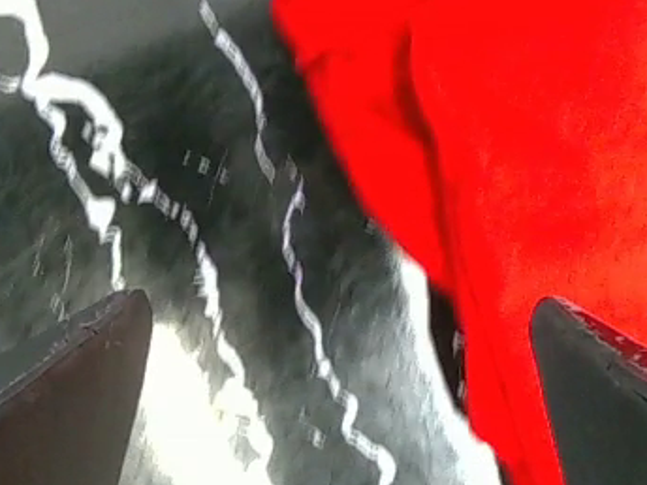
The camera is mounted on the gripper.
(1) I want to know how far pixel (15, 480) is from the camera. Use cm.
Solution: I'd say 9.4cm.
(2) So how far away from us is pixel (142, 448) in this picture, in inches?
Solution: The depth is 9.0in.
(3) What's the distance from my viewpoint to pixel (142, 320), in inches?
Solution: Roughly 5.9in.
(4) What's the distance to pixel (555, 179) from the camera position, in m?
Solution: Close to 0.191m.
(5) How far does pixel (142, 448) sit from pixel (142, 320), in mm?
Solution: Approximately 94mm.
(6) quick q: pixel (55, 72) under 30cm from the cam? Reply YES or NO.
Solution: YES
